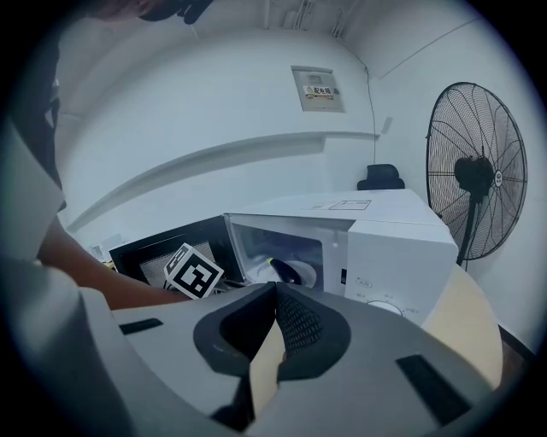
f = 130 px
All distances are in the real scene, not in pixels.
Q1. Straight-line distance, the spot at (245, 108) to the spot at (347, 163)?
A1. 104.5 cm.

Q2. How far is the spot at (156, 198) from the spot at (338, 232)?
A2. 156.9 cm.

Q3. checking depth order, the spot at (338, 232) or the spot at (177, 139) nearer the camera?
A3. The spot at (338, 232).

